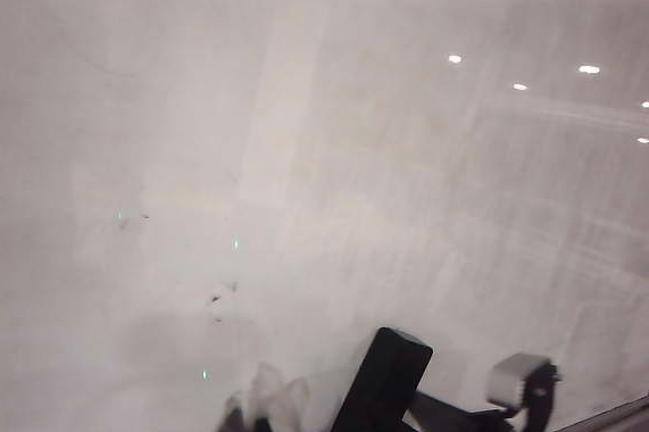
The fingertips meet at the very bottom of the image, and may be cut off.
forward reach from the gripper tips to the whiteboard near (149, 172) = 18.6 centimeters
lateral correction for the whiteboard near (149, 172) = left
